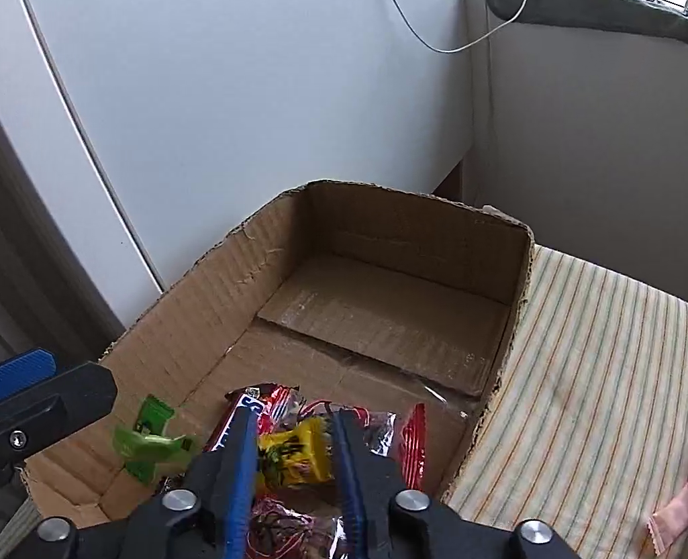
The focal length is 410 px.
- Depth reading at the surface at <216, 21>?
- around 9.1 inches
- farther from camera: the surface at <433, 91> or the surface at <570, 494>?
- the surface at <433, 91>
- Distance from the surface at <570, 494> to the surface at <35, 172>?
- around 12.4 inches
- How far does the surface at <197, 196> lie from the point of view of this shot?
- around 10.6 inches
